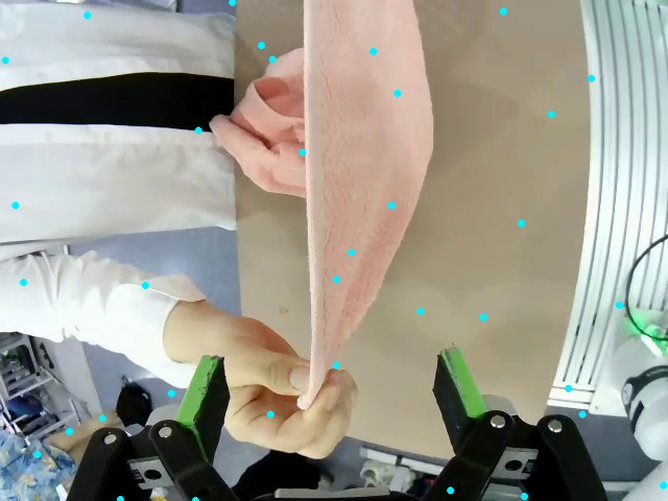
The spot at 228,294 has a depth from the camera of 1928 mm.
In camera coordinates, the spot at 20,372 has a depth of 3556 mm.
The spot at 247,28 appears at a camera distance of 603 mm.
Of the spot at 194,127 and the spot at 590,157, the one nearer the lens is the spot at 590,157.
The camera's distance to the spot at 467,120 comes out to 496 mm.
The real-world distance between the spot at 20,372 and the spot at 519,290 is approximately 5495 mm.
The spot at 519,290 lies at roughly 518 mm from the camera.
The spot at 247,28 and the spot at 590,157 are 613 mm apart.
